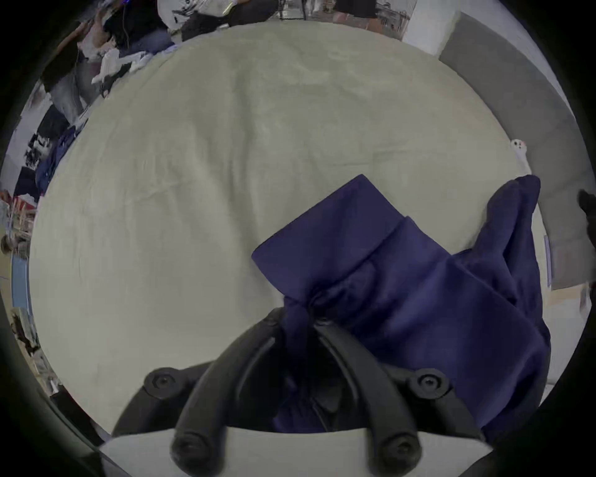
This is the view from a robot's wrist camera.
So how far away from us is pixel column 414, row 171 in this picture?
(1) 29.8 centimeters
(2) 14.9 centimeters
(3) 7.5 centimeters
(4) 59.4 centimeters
(2)
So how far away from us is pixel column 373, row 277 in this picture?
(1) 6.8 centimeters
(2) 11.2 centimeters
(2)
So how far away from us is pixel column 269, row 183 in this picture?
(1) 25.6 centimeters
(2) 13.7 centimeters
(2)
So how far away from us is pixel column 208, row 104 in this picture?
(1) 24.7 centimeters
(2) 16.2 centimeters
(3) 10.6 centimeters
(2)
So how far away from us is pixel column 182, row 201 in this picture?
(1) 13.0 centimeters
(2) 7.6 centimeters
(1)
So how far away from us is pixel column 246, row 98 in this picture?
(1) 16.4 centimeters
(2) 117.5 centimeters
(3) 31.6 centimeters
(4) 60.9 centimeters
(1)
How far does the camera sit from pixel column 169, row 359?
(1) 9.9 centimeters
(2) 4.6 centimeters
(1)
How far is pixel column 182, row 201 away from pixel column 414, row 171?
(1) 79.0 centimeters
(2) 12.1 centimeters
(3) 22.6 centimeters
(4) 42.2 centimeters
(3)
